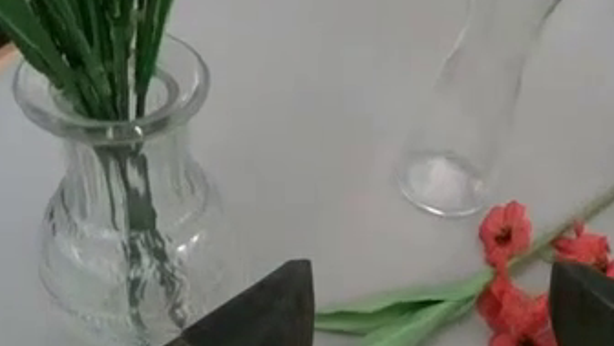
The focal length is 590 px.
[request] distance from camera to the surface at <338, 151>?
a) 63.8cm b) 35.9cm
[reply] b) 35.9cm
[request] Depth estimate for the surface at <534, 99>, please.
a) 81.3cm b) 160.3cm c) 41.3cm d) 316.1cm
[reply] c) 41.3cm
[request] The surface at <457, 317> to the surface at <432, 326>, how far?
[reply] 1.9cm
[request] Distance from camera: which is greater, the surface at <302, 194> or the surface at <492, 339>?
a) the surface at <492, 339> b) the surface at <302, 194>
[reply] b) the surface at <302, 194>
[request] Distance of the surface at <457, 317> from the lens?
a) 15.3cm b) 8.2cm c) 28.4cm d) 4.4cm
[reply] c) 28.4cm
